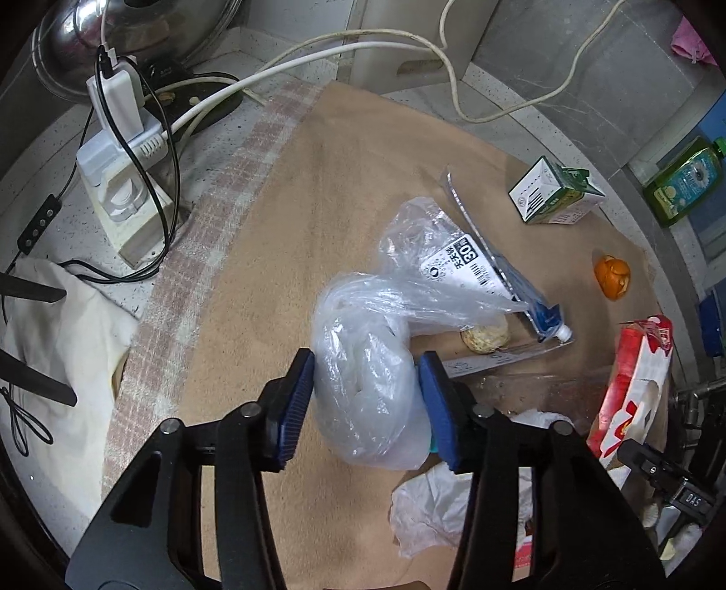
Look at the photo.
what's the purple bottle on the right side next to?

the bottle there is green, by the grey tiles

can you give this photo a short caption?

gripper reaching for a clear plastic bag amid litter

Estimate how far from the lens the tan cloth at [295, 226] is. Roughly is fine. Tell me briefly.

Roughly 18 centimeters.

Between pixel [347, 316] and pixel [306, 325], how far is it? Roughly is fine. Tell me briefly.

Roughly 4 centimeters.

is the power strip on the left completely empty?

no, things are plugged in

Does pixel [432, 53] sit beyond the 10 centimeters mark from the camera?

Yes

